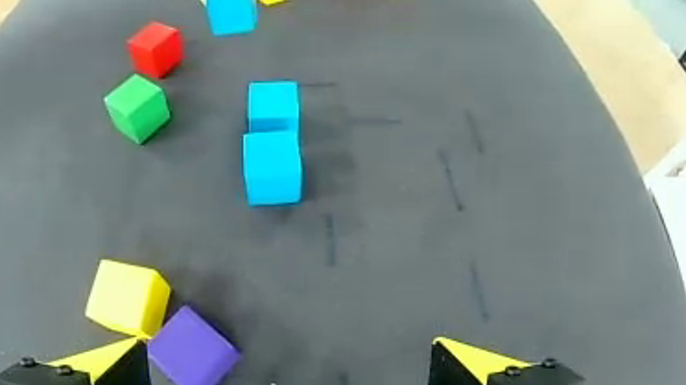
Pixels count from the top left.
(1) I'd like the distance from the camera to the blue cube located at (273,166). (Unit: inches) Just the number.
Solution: 8.0
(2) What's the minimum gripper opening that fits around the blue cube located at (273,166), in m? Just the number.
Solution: 0.030
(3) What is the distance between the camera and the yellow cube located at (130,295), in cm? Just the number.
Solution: 16.4
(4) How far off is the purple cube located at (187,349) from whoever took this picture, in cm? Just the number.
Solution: 15.4
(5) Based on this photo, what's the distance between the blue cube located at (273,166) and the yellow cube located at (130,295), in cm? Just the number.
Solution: 9.7
